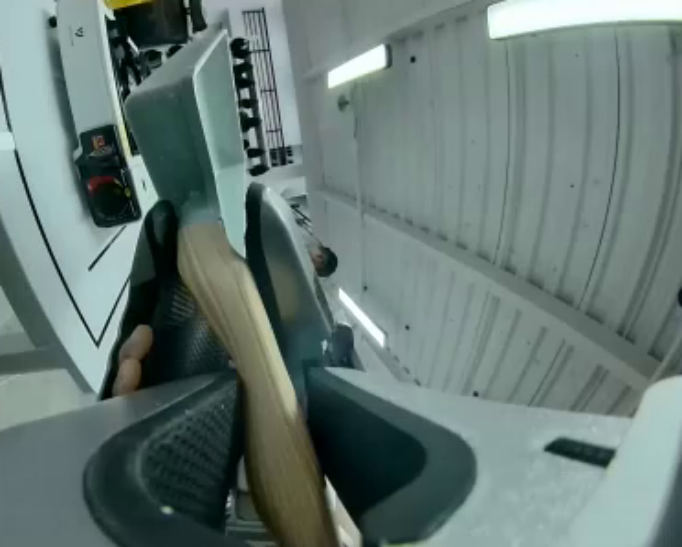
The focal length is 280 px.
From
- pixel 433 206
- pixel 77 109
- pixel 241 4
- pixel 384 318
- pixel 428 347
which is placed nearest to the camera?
pixel 77 109

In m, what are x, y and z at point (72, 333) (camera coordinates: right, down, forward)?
(-0.278, 0.076, 0.208)

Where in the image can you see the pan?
(193, 131)

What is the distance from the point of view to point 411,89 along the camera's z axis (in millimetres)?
2160

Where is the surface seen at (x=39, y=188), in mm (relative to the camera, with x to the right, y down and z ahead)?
(-296, -79, 164)

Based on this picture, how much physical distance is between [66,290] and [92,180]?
145 millimetres

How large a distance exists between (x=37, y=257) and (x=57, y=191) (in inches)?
3.60

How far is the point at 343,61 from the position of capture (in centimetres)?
249.7

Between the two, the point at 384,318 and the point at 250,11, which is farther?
the point at 250,11

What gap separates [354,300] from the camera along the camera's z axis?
14.379 feet

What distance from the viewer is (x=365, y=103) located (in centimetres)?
279.0

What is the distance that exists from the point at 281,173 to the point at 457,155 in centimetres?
283.7

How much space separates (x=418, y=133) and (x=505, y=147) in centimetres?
86.2

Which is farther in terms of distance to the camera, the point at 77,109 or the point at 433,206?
the point at 433,206

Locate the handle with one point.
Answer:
(252, 395)

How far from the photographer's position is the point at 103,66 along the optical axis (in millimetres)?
194

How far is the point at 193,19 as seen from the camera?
1.331 metres

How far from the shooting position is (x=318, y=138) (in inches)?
158.92

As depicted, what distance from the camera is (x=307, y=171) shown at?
4.244m
